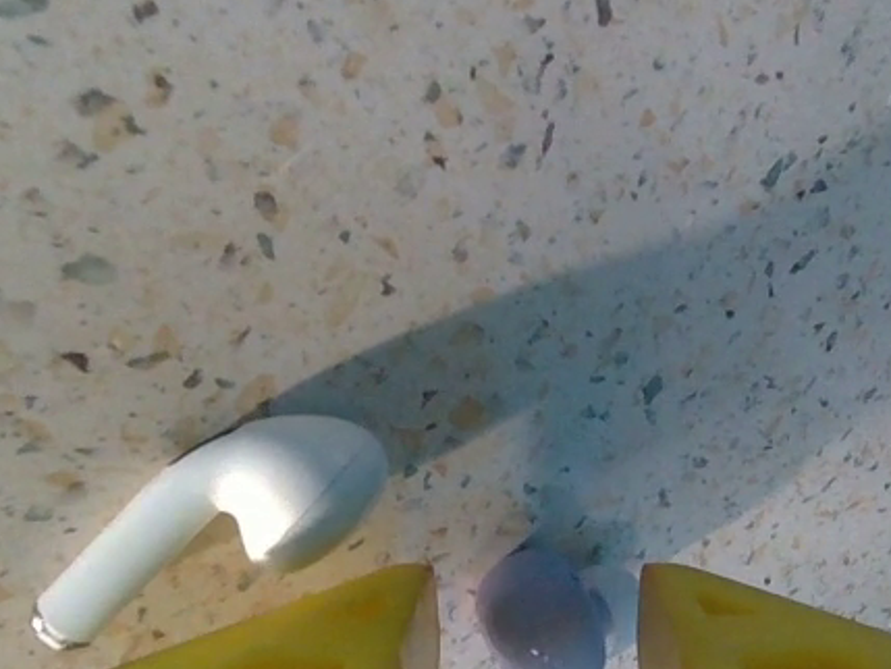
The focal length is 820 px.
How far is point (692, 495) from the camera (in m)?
0.121
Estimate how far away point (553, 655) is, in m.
0.096
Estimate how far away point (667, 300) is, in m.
0.101
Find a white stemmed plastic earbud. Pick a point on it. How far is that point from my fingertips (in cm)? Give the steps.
Where the fingertips would meet: at (538, 605), depth ≈ 9.3 cm
White stemmed plastic earbud: at (300, 480), depth ≈ 7.2 cm
Ahead = object depth − fingertip depth = 7.2 − 9.3 = -2.1 cm
Right of the fingertips ≈ -2.1 cm
Down from the fingertips ≈ -1.9 cm
Straight-line distance = √(ahead² + right² + down²) = √((-2.1)² + (-2.1)² + (-1.9)²) = 3.5 cm
